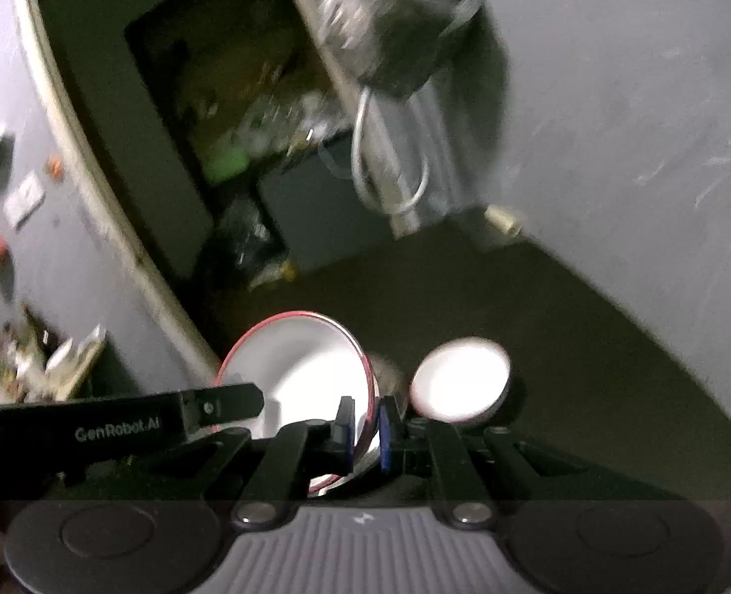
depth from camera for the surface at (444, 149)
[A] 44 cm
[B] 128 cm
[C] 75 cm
C
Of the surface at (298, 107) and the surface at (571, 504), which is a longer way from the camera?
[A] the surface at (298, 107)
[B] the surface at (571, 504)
A
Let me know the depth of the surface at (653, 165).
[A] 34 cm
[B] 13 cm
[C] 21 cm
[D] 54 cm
C
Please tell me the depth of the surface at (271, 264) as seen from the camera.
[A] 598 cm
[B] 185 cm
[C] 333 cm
B
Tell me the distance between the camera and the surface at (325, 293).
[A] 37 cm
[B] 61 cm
B
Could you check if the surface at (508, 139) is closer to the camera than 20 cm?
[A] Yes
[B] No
B
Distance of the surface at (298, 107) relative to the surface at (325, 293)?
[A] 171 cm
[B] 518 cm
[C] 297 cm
A
